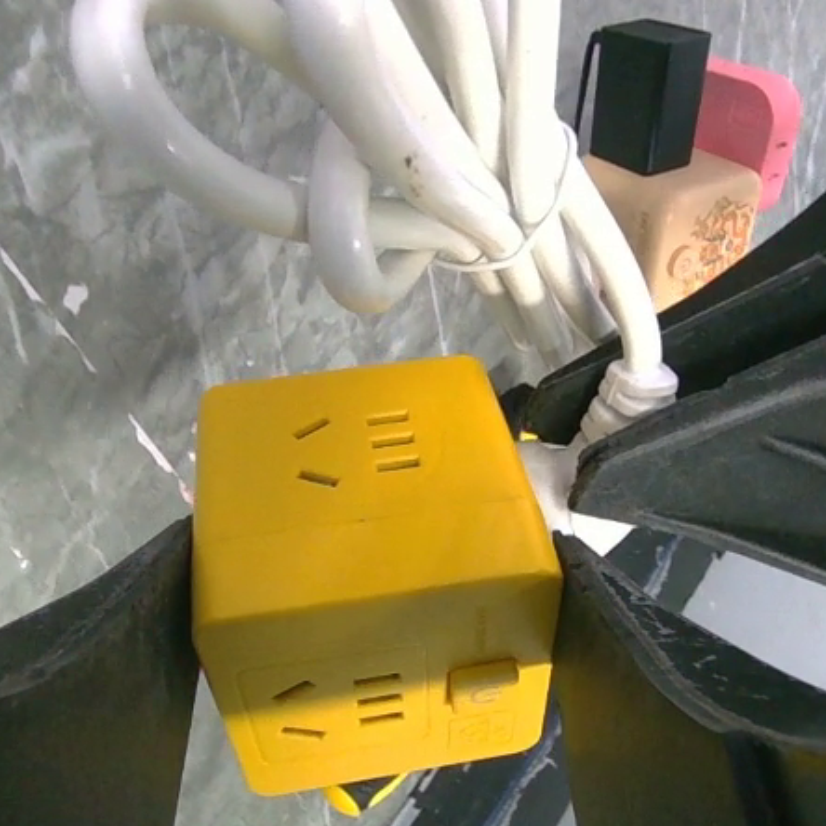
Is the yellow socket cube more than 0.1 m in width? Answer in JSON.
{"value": false}
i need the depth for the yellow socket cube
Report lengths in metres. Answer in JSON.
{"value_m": 0.123}
